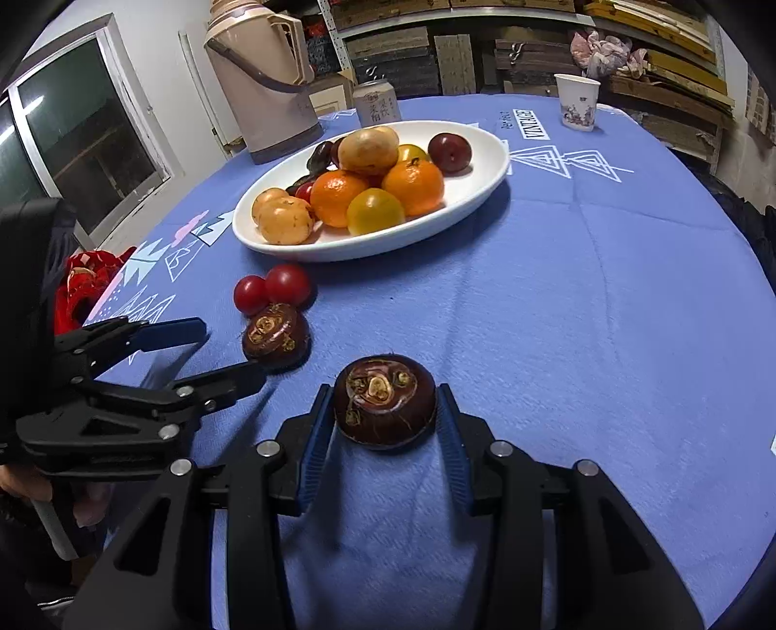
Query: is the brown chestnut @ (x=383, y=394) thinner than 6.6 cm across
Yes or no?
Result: yes
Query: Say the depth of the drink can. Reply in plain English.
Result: About 34.9 cm from the camera.
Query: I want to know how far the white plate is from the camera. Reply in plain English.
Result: Roughly 16.6 cm from the viewpoint.
